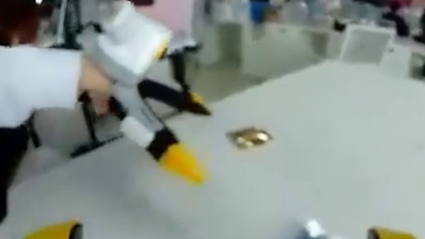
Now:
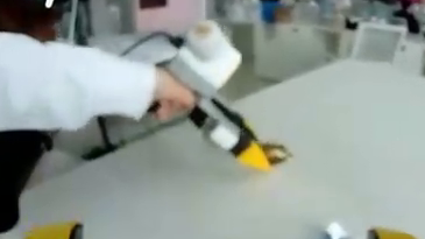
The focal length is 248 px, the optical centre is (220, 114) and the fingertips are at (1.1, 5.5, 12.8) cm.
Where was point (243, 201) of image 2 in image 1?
[221, 197]
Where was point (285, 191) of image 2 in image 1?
[263, 188]
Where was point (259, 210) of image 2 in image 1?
[236, 206]
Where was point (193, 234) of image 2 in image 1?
[173, 230]
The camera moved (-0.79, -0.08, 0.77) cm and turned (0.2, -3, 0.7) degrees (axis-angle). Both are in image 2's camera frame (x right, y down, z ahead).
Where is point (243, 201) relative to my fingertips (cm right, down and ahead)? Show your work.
Match in image 1: (221, 197)
Lens distortion: small
Corrected for the turn = (221, 197) rotated by (-0.2, 3, -0.7) degrees = (235, 198)
Shift in x = 235 - 243 = -8 px, too small to triangulate
Depth by eye ≈ 28.5 cm
Right of the camera ≈ 2.8 cm
Down from the camera ≈ 10.4 cm
Offset = (right, down, depth) - fingertips = (2.8, 10.4, 28.5) - (1.1, 5.5, 12.8) = (1.7, 4.9, 15.7) cm
Between the fingers? no
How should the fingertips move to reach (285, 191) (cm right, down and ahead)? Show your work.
Match in image 1: (263, 188)
Lens distortion: small
Corrected for the turn = (263, 188) rotated by (-0.2, 3, -0.7) degrees = (277, 189)
Shift in x = 277 - 285 = -8 px, too small to triangulate
Depth by eye ≈ 29.3 cm
Right of the camera ≈ 8.2 cm
Down from the camera ≈ 9.7 cm
Offset = (right, down, depth) - fingertips = (8.2, 9.7, 29.3) - (1.1, 5.5, 12.8) = (7.1, 4.2, 16.5) cm
Between the fingers? no
